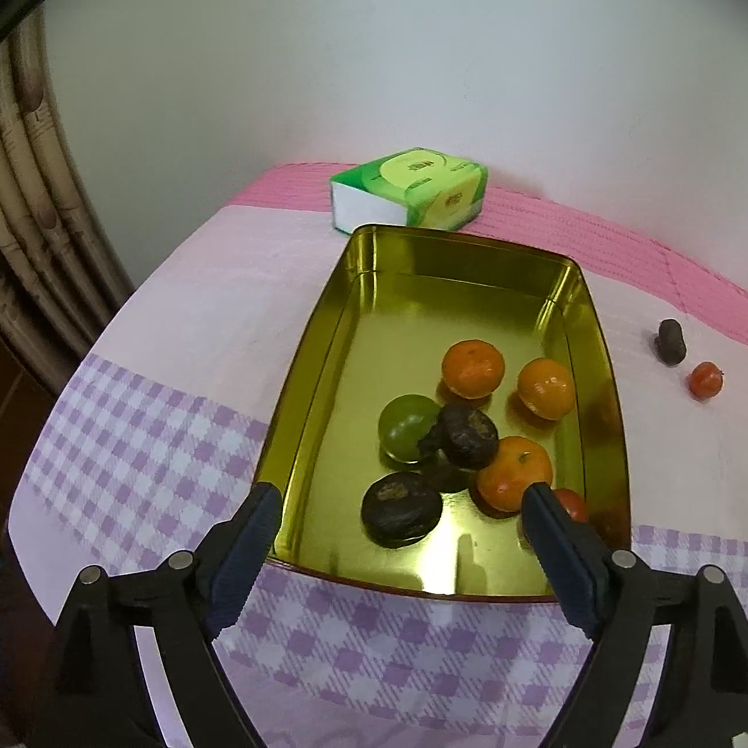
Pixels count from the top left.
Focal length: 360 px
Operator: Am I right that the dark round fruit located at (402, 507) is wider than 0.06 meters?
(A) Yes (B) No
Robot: (B) No
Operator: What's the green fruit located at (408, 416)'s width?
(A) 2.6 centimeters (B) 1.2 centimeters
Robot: (A) 2.6 centimeters
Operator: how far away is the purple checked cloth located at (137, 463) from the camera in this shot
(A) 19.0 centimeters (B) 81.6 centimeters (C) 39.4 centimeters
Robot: (A) 19.0 centimeters
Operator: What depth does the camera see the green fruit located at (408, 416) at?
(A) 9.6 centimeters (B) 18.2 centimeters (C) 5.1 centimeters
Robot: (B) 18.2 centimeters
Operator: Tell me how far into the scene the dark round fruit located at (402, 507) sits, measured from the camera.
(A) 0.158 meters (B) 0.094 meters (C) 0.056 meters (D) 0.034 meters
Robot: (A) 0.158 meters
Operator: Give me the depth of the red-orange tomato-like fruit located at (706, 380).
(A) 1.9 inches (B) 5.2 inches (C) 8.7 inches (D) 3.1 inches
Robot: (C) 8.7 inches
